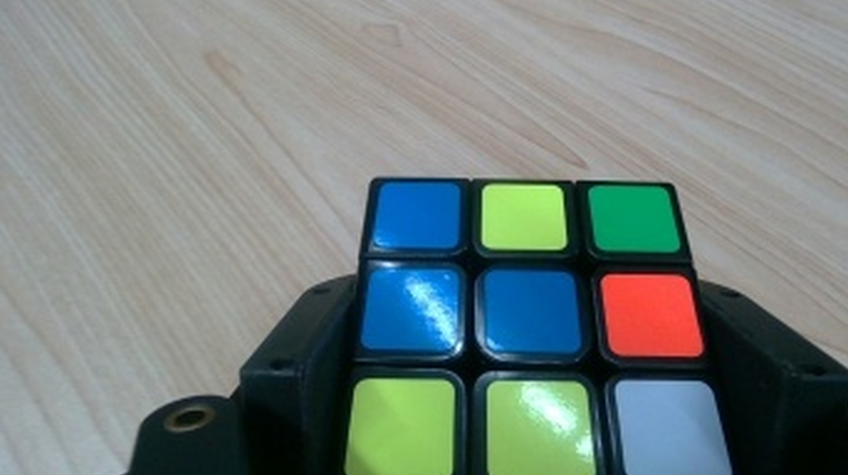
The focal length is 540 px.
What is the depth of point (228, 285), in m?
0.156
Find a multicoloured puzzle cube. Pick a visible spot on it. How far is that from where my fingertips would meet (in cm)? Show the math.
Where the fingertips would meet: pixel (506, 322), depth ≈ 11.2 cm
Multicoloured puzzle cube: pixel (535, 429), depth ≈ 6.7 cm
Ahead = object depth − fingertip depth = 6.7 − 11.2 = -4.5 cm
Right of the fingertips ≈ 0.0 cm
Down from the fingertips ≈ 1.1 cm
Total distance = √(ahead² + right² + down²) = √((-4.5)² + 0.0² + 1.1²) = 4.6 cm
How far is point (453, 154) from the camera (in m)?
0.182
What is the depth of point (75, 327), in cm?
14.9
